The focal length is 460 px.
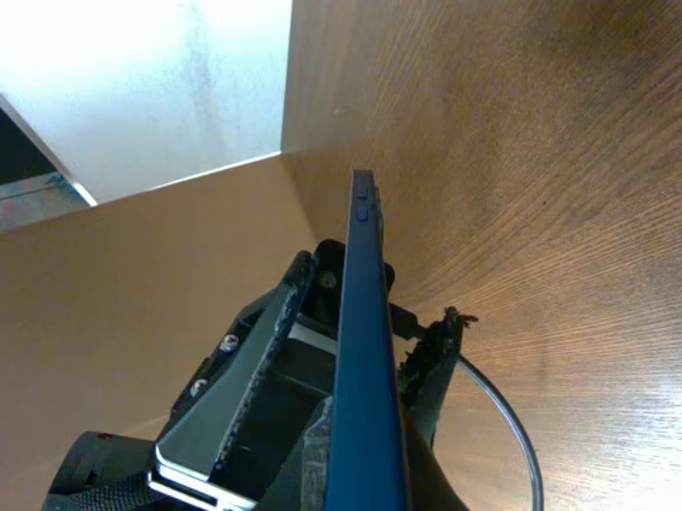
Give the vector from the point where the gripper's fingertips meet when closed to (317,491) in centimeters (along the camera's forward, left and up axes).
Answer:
(-3.5, 0.9, 0.4)

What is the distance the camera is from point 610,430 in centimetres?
28.2

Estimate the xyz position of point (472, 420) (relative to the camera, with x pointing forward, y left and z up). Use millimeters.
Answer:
(484, -141, -177)

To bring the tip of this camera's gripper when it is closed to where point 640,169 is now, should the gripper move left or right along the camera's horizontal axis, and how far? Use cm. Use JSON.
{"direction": "right", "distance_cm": 13.5}

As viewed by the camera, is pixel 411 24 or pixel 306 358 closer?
pixel 306 358

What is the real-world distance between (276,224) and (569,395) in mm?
687

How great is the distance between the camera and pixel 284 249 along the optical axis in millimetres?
906

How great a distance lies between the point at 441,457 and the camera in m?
0.62

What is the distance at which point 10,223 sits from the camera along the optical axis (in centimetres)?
86.1

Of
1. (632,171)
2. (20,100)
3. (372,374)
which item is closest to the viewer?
(372,374)

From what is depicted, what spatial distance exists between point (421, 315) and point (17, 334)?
0.70 meters

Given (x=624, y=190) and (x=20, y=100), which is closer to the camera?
(x=624, y=190)

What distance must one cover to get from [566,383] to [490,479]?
0.23 metres

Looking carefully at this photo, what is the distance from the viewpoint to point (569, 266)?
0.27 metres

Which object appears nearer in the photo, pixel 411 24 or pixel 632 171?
pixel 632 171

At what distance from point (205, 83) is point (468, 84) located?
0.49m

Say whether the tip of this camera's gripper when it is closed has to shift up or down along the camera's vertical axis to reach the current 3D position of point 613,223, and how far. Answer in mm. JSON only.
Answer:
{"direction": "up", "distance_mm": 51}

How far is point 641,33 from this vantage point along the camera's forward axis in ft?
0.61

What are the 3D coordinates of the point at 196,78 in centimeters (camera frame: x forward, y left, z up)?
(66.6, 20.3, 25.1)

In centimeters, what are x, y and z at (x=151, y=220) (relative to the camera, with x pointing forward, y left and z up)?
(88.6, 35.2, 6.5)

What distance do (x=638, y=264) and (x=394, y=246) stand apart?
0.32 m

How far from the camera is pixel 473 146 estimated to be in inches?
12.88

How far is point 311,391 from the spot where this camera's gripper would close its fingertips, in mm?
96

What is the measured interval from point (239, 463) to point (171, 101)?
0.64 metres

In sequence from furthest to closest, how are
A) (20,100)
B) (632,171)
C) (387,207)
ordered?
1. (20,100)
2. (387,207)
3. (632,171)

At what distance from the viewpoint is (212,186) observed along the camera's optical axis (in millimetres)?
920

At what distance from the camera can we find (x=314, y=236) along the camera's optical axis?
0.91 metres
